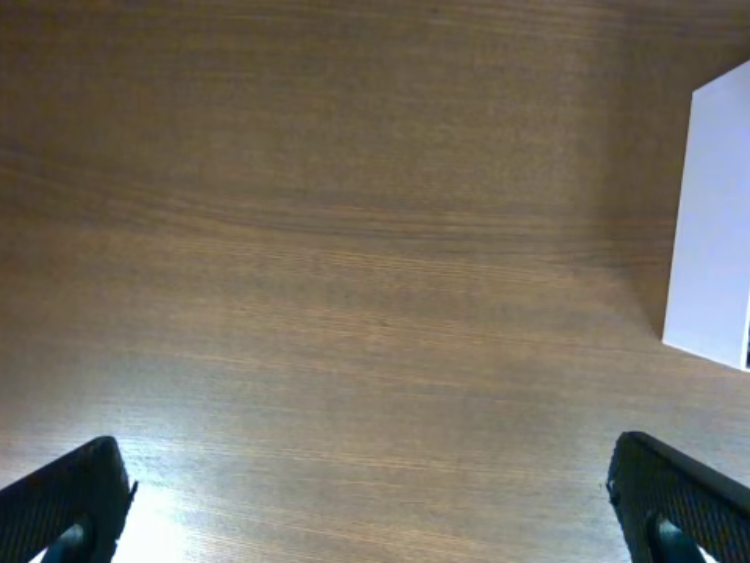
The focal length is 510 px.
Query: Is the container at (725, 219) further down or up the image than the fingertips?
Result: up
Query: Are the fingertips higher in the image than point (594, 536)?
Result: yep
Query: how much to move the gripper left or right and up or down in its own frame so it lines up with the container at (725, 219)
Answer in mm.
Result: 222 mm right, then 32 mm down
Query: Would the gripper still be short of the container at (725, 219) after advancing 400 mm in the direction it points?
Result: nope
